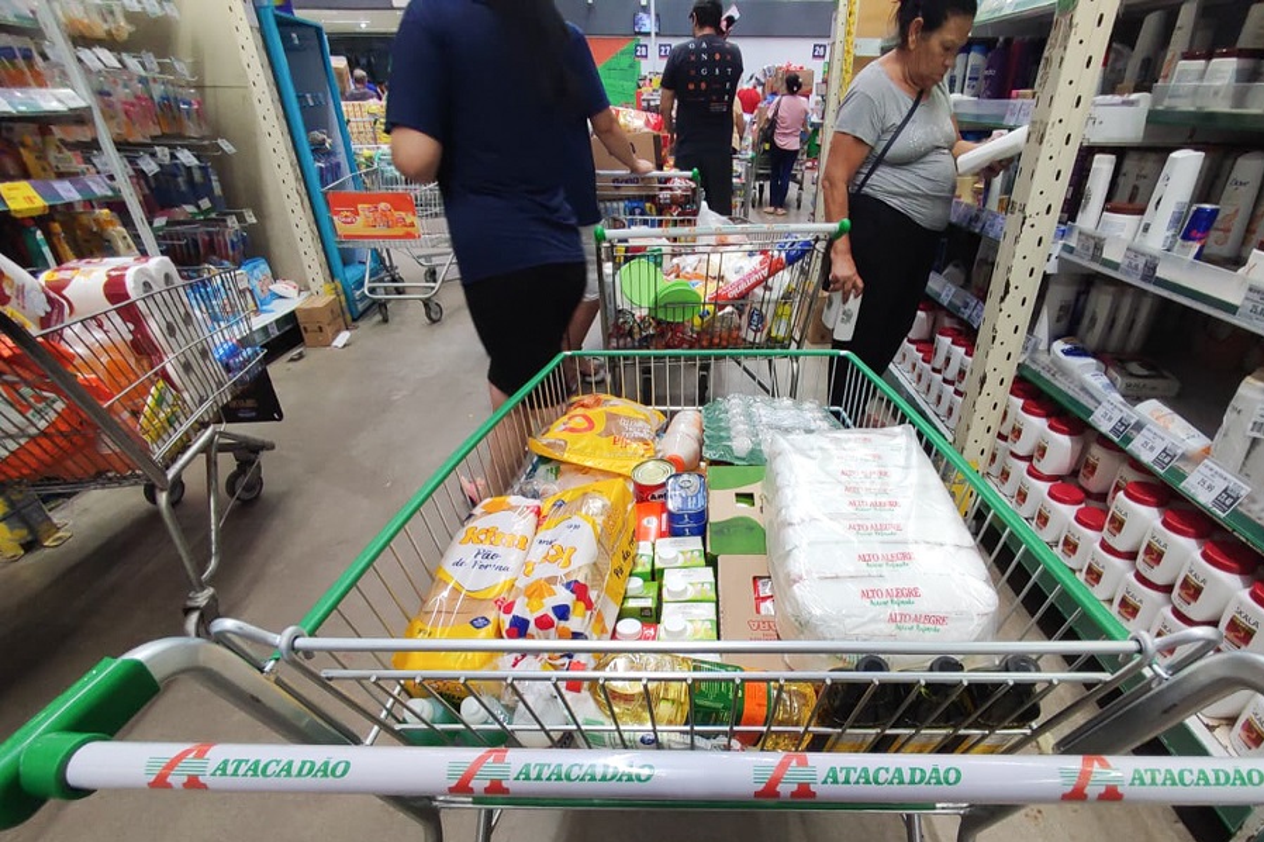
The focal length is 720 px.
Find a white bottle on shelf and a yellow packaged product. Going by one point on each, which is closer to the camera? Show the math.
White bottle on shelf: at (1236, 206), depth: about 125.4 cm
Yellow packaged product: at (473, 586), depth: about 82.4 cm
Compare the depths: 82.4 < 125.4
Closer to the camera: yellow packaged product
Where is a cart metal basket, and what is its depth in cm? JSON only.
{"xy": [710, 286], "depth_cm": 152.9}
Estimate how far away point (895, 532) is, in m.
0.813
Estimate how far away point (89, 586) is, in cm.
163.8
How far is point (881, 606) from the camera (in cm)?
74.4
